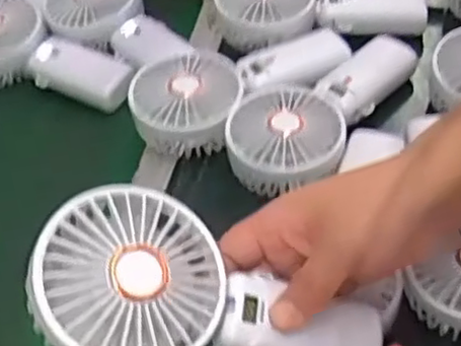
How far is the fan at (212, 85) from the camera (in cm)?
56.0
